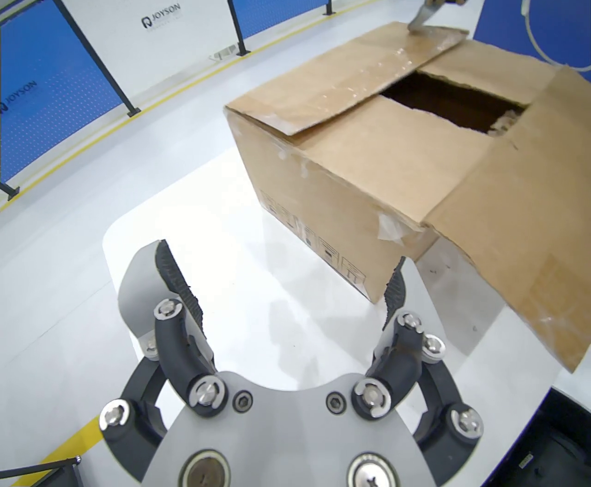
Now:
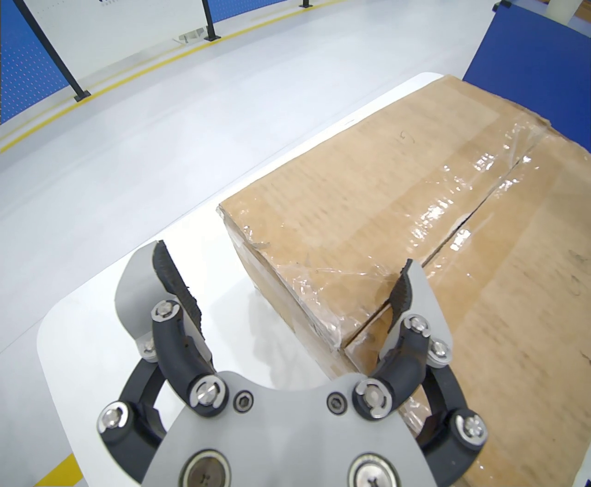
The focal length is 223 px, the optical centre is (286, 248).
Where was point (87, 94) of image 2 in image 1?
[138, 110]
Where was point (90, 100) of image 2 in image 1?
[140, 116]
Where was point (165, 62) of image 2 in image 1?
[203, 78]
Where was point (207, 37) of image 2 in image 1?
[238, 52]
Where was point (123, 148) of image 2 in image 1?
[168, 152]
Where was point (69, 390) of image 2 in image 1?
[123, 267]
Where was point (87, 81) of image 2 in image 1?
[138, 99]
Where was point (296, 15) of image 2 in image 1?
[320, 24]
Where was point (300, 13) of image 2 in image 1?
[324, 20]
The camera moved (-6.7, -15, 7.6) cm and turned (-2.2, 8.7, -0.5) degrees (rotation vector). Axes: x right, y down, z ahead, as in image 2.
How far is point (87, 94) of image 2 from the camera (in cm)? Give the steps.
In image 1: (138, 110)
Lens distortion: too large to triangulate
Depth by eye: about 183.3 cm
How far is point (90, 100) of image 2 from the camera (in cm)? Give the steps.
In image 1: (140, 116)
Lens distortion: too large to triangulate
Depth by eye: about 181.3 cm
